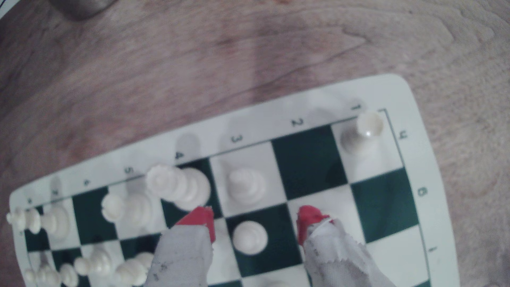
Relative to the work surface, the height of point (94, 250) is 0.0 cm.
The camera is 19.0 cm above the work surface.
